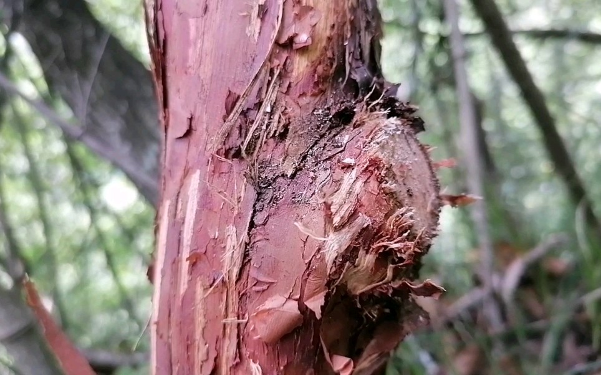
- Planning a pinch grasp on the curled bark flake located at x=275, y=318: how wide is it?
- 0.7 inches.
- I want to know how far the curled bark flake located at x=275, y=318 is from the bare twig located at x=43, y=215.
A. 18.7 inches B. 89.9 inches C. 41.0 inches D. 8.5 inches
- A
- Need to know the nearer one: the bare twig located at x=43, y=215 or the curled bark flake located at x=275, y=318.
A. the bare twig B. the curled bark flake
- B
